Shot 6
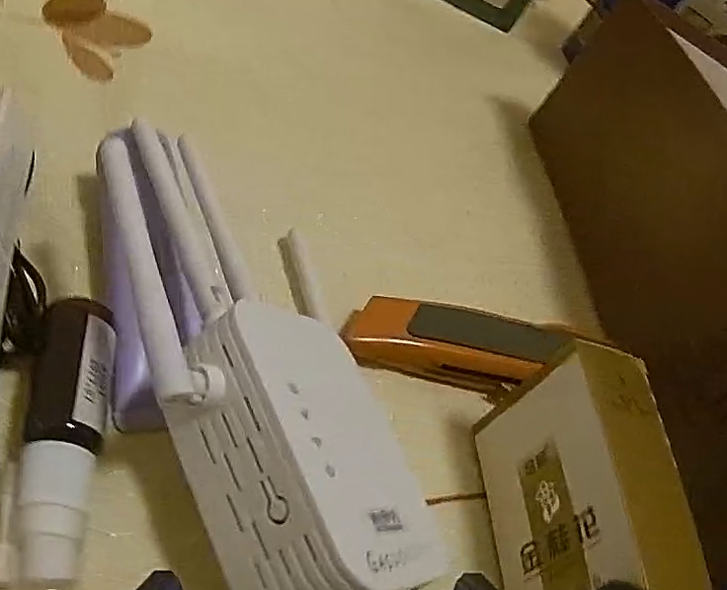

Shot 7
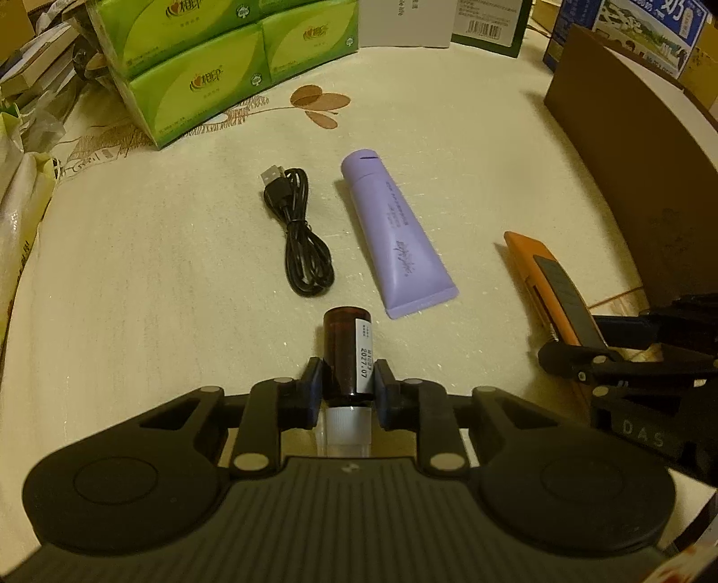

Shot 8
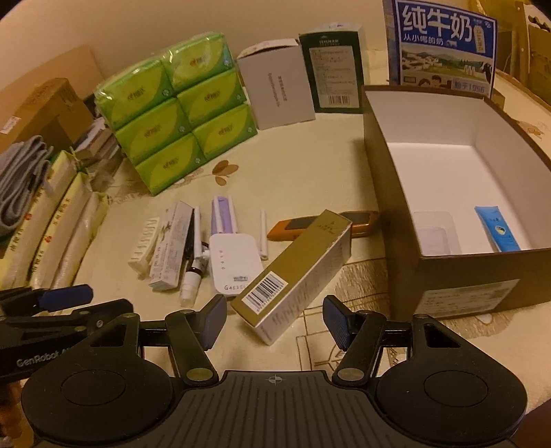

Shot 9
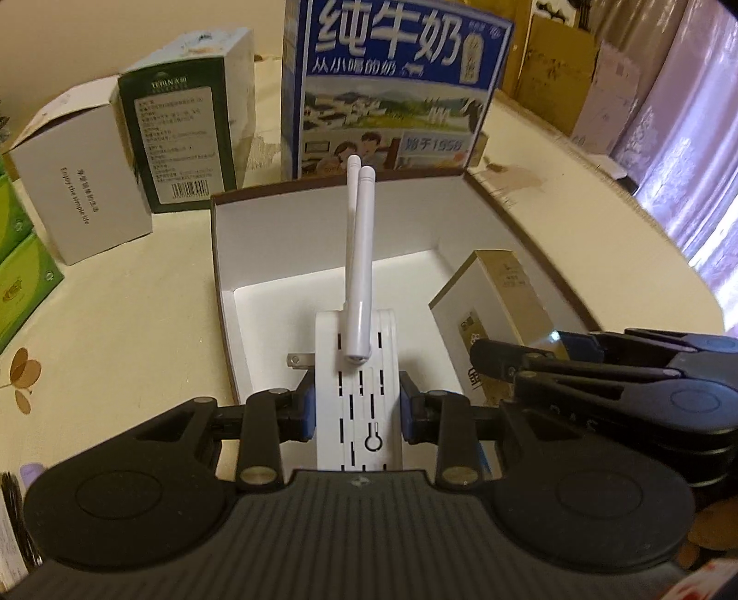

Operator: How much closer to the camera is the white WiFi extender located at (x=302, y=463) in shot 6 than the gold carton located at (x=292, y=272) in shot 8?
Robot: 0.066 meters.
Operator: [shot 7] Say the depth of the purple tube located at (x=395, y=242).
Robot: Approx. 0.191 meters.
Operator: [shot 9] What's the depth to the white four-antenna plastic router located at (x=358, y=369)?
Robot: Approx. 0.129 meters.
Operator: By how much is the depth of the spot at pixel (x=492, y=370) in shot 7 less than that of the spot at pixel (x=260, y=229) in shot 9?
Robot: 0.117 meters.
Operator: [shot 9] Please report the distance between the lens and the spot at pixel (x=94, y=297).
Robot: Approx. 0.303 meters.
